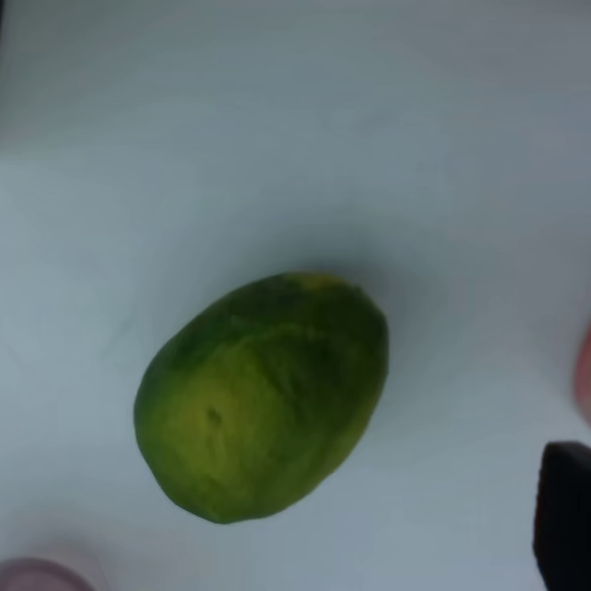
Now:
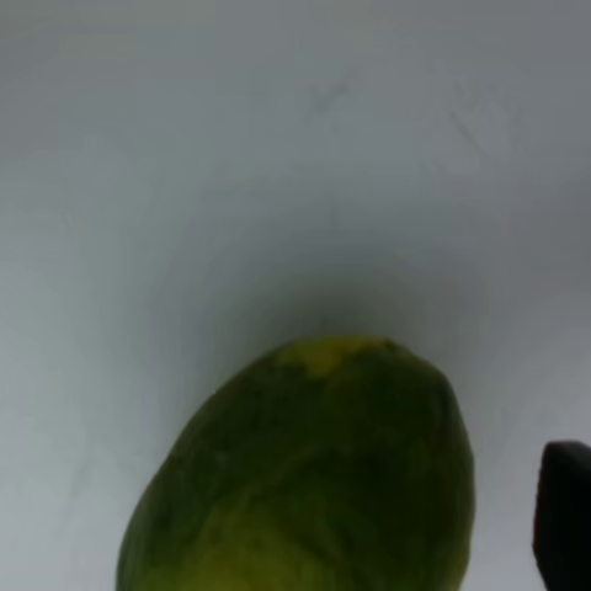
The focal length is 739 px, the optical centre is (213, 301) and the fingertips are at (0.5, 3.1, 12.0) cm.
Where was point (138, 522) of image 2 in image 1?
[167, 349]
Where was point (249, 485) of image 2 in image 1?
[246, 336]
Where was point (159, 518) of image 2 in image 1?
[183, 347]
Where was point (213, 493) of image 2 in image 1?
[223, 336]
